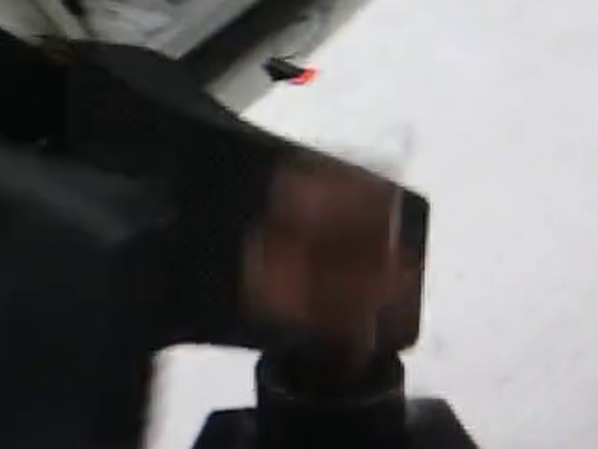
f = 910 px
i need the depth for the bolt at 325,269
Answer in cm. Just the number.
9.8
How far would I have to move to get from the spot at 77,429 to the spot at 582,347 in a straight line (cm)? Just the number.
35.7
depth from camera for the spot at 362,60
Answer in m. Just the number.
0.703
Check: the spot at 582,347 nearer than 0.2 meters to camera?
No.
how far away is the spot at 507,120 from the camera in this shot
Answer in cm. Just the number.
56.4
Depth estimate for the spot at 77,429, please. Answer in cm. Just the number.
10.5
